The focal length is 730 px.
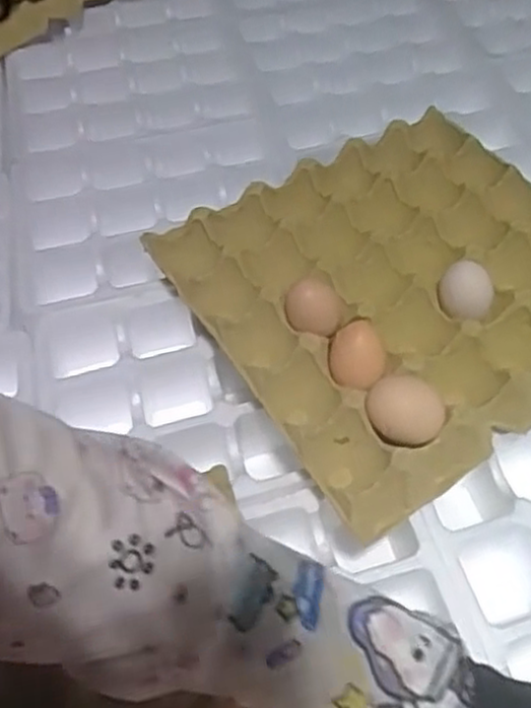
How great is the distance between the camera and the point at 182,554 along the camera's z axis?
0.863ft

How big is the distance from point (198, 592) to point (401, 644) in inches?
2.96

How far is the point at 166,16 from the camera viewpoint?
82.2 cm

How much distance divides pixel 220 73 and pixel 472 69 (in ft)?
0.89

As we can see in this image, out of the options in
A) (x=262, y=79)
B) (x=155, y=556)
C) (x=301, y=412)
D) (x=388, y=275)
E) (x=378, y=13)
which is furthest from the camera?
(x=378, y=13)

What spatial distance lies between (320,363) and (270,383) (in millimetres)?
36

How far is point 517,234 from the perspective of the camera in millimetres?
551

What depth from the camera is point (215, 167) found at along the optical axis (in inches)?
26.03

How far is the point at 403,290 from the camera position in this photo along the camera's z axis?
0.52 metres

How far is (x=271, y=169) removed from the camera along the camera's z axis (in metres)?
0.66

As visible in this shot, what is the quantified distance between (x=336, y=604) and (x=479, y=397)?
0.24m

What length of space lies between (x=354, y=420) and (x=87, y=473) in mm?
235

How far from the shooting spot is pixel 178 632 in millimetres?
259

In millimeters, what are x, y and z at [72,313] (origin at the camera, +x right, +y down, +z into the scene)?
(-147, -32, 569)

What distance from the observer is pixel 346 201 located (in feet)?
1.89

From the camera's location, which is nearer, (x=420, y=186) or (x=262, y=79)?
(x=420, y=186)

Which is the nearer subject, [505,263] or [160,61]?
[505,263]

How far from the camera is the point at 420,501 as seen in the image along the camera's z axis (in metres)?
0.46

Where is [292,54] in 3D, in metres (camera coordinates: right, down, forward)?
(0.030, -0.332, 0.778)

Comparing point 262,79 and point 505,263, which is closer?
point 505,263

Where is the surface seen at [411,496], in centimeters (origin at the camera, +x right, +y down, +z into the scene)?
(8.8, 8.5, 45.1)

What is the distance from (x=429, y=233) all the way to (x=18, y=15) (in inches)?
21.76

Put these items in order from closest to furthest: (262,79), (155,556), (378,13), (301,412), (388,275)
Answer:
(155,556) → (301,412) → (388,275) → (262,79) → (378,13)
